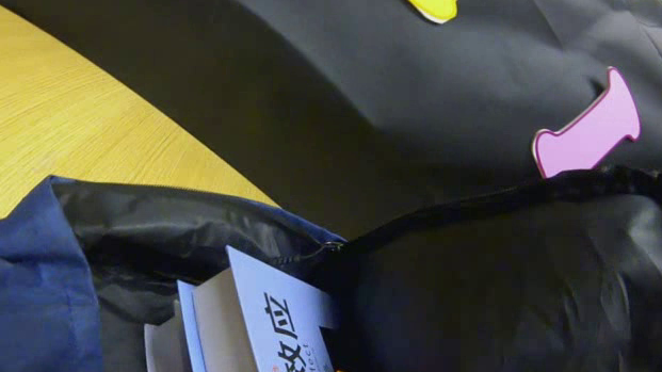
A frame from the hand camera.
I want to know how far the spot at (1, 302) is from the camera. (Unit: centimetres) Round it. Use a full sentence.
The spot at (1, 302) sits 8 centimetres from the camera.

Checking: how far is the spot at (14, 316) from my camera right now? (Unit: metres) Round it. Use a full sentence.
The estimated depth of the spot at (14, 316) from the camera is 0.08 metres.

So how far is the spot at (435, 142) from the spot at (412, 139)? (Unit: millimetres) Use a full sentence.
The distance of the spot at (435, 142) from the spot at (412, 139) is about 32 millimetres.

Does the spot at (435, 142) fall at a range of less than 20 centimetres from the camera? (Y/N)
N

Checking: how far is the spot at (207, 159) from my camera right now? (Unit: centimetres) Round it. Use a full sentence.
From where the picture was taken, the spot at (207, 159) is about 40 centimetres away.

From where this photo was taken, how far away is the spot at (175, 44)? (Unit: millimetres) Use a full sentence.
Looking through the camera, the spot at (175, 44) is about 337 millimetres away.

